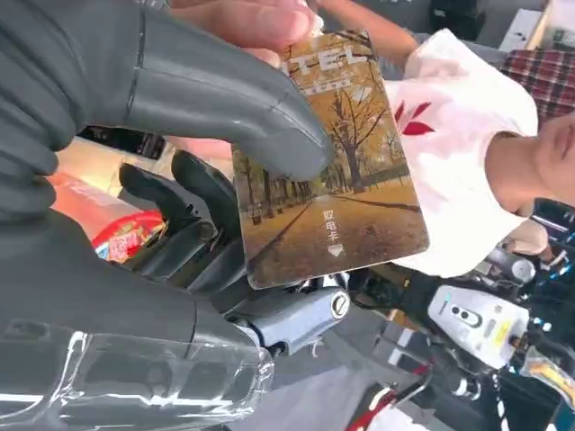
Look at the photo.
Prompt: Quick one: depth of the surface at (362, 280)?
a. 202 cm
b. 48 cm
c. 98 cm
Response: a. 202 cm

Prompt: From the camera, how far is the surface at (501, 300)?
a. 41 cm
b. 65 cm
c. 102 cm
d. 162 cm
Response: d. 162 cm

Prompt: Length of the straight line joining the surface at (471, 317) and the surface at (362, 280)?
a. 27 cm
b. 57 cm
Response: b. 57 cm

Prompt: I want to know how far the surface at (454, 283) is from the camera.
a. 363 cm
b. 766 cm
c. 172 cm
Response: c. 172 cm

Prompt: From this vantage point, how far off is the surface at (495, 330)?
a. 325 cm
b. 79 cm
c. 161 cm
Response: c. 161 cm

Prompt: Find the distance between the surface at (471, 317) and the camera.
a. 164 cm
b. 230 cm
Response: a. 164 cm

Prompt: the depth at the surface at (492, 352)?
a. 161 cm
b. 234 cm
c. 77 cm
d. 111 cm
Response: a. 161 cm

